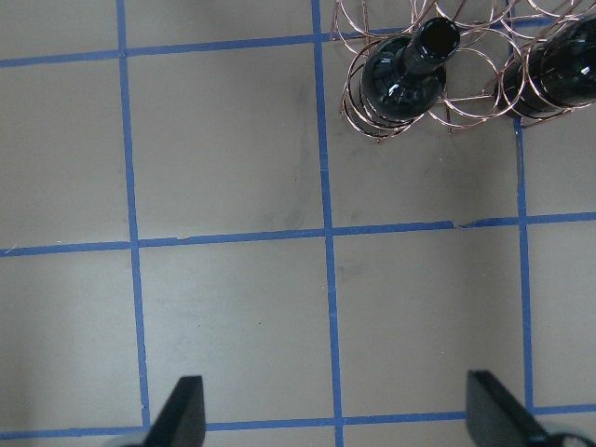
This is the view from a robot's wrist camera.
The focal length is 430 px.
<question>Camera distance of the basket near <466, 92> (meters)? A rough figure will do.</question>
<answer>I'd say 0.52 meters.</answer>
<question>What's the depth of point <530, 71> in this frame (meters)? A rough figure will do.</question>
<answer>It's 0.42 meters away.</answer>
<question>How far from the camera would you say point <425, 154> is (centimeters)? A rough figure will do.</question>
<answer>About 53 centimeters from the camera.</answer>
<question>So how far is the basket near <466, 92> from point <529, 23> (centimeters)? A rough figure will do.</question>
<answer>That's roughly 11 centimeters.</answer>
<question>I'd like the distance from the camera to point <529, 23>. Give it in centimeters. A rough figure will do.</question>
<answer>About 52 centimeters from the camera.</answer>
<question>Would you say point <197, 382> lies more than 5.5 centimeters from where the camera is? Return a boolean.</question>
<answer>true</answer>
